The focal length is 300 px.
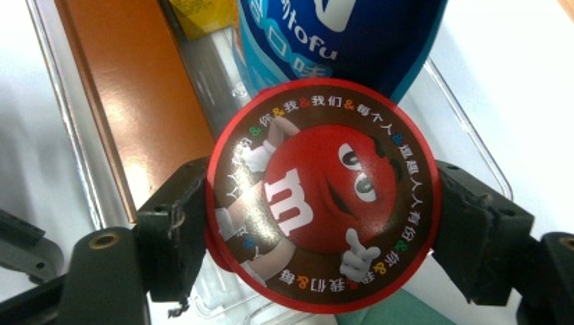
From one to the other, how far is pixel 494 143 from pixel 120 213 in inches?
10.15

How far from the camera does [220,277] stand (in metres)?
0.183

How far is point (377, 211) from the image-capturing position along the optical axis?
8.7cm

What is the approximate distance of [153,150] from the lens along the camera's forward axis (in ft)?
0.455

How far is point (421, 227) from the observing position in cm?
8.6

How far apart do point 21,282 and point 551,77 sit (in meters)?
0.386

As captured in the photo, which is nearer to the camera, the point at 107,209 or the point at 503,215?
the point at 503,215

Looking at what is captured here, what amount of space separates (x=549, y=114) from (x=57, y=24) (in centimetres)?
36.5

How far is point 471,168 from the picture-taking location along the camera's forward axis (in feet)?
0.681

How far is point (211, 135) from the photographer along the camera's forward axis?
0.470 feet

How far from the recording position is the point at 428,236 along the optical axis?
85mm

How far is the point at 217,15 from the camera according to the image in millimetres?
204

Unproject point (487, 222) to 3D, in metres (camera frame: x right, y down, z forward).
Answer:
(0.045, 0.014, 0.068)

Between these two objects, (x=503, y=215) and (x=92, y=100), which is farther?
(x=92, y=100)

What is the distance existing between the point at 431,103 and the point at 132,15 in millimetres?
198

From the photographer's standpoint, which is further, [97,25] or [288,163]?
[97,25]

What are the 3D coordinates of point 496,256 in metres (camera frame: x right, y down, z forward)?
(0.048, 0.022, 0.069)

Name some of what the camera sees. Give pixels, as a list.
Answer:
- blue pouch (339, 32)
